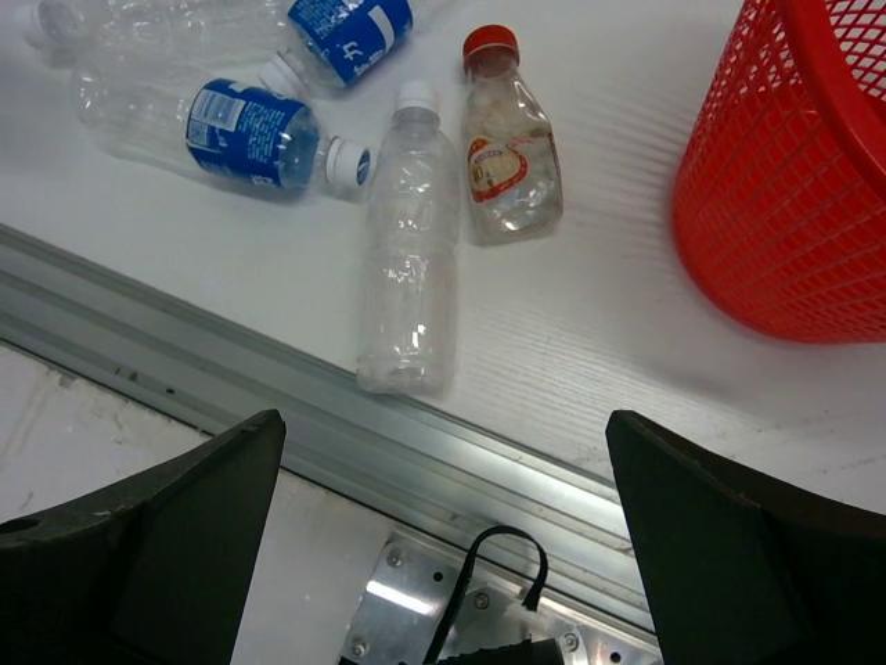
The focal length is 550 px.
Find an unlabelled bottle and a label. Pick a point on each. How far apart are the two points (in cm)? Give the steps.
Unlabelled bottle: pixel (410, 294), depth ≈ 34.9 cm
Label: pixel (238, 121), depth ≈ 34.9 cm
Gap in the image plane ≈ 15.8 cm
Depth gap = 34.9 - 34.9 = 0.0 cm
Straight-line distance = √(gap in the image plane² + depth gap²) = √(15.8² + 0.0²) = 15.8 cm
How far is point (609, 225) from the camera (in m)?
0.38
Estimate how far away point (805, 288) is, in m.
0.26
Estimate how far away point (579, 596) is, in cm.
34.6
